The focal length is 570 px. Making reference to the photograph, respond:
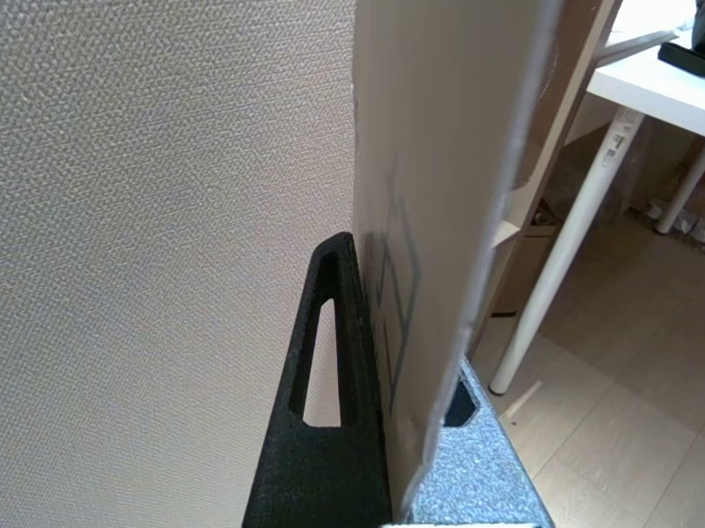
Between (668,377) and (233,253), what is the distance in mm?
1501

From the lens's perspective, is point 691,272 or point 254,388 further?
point 691,272

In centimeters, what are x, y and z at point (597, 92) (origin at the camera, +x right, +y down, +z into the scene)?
(36.0, -25.3, 87.6)

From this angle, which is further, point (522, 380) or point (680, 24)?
point (522, 380)

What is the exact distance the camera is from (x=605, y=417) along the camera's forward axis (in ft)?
4.25

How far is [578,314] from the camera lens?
60.88 inches

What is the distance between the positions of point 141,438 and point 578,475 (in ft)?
3.82

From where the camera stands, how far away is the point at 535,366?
1380 mm

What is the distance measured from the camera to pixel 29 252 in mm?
127

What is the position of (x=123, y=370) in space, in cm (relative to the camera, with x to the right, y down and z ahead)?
(-7.0, 3.3, 16.8)

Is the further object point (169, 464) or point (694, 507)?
point (694, 507)

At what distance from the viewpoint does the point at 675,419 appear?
1.32 m

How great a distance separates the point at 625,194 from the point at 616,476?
96.6cm

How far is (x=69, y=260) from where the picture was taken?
135 millimetres

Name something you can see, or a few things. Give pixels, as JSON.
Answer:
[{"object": "sign", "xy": [438, 174]}]

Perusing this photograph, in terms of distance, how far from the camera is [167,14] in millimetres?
121

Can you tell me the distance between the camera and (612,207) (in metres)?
1.84

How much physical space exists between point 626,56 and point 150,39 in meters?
0.98
